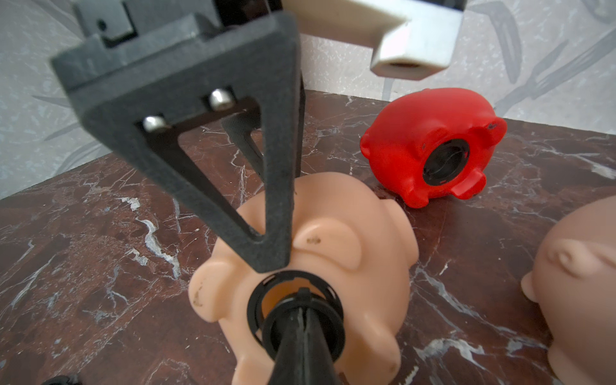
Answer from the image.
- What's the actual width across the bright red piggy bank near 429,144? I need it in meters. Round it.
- About 0.11 meters across.
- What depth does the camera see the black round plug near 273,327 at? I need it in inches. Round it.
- It's 4 inches away.
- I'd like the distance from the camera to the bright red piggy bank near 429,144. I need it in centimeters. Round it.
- Roughly 18 centimeters from the viewpoint.
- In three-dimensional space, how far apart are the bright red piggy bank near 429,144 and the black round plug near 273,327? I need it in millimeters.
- Approximately 170 millimeters.
